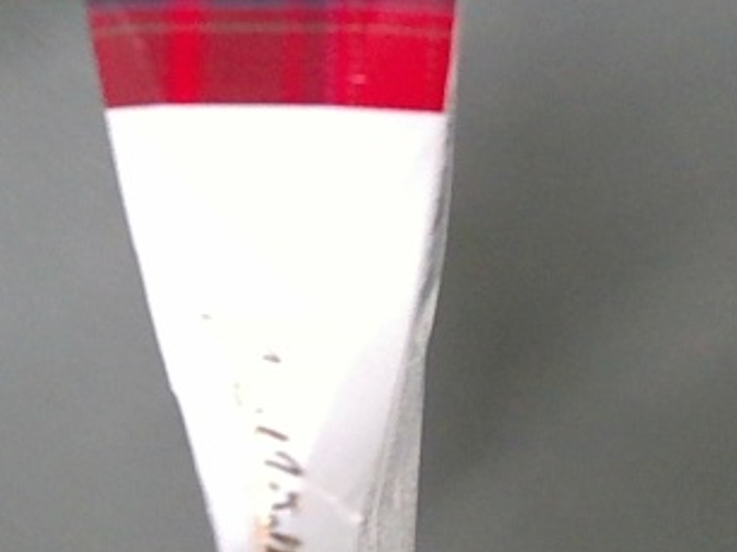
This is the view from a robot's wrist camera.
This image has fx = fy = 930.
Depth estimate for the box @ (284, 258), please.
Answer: Around 0.121 m.
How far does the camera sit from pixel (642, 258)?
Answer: Roughly 0.460 m.
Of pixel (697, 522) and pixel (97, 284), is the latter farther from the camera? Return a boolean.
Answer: False
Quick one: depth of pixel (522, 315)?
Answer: 0.458 m or so.
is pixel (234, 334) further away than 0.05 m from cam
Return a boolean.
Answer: True
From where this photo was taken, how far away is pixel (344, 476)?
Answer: Looks like 0.121 m.
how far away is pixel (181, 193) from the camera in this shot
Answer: The depth is 0.121 m.
